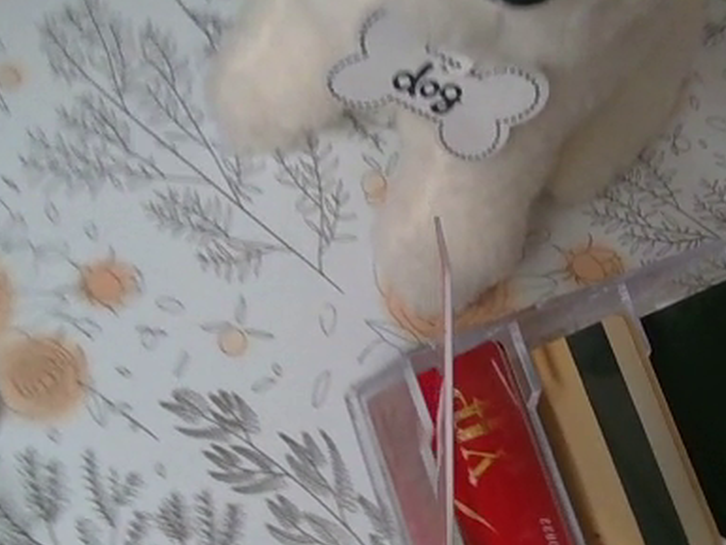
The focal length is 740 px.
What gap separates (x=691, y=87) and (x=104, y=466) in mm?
263

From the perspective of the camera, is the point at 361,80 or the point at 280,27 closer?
the point at 361,80

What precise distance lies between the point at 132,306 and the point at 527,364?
140 millimetres

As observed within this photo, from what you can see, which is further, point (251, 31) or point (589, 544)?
point (251, 31)

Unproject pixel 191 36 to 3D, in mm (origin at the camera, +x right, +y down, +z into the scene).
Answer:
(-65, -90, 298)

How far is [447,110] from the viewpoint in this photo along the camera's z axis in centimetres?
19.3

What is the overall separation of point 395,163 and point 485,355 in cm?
9.8

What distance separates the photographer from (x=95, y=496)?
24.5 cm

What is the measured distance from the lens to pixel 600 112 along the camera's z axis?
241 millimetres

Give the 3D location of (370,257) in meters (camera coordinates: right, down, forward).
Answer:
(0.003, -0.005, 0.270)

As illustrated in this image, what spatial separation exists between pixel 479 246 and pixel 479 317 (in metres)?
0.038

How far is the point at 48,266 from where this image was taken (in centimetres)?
26.9

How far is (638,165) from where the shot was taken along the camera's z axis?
0.282m

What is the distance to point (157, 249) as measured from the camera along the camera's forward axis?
0.889 ft

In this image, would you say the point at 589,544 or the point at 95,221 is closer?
the point at 589,544

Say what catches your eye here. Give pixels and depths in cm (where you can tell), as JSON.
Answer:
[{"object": "red card", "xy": [489, 472], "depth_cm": 20.9}, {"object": "bone-shaped tag", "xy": [436, 82], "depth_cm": 18.6}, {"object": "credit card", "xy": [442, 404]}, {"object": "clear box", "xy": [623, 445]}]

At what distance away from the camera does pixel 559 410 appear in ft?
0.685

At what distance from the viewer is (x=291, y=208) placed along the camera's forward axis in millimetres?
276
